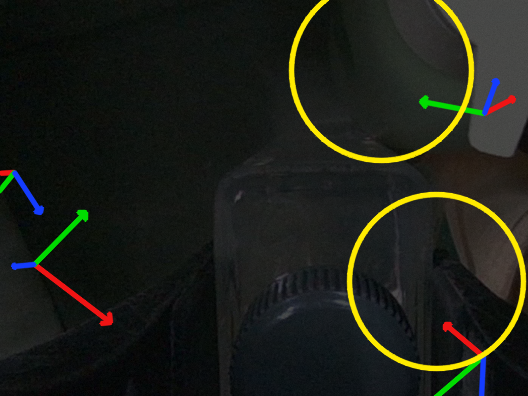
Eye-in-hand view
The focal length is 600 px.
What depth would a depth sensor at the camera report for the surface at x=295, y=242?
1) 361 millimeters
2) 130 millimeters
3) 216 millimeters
2) 130 millimeters
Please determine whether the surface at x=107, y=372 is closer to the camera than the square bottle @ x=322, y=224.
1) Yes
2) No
1) Yes
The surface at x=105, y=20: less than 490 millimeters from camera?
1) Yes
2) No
1) Yes
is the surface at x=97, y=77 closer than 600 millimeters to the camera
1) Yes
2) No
1) Yes
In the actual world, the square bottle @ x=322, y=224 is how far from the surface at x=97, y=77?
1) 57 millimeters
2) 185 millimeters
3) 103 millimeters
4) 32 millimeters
2) 185 millimeters
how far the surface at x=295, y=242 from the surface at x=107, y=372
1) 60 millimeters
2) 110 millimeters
1) 60 millimeters
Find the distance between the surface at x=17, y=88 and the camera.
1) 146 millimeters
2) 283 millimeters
2) 283 millimeters
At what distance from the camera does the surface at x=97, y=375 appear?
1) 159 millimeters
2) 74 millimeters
2) 74 millimeters
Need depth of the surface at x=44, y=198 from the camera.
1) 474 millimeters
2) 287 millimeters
2) 287 millimeters
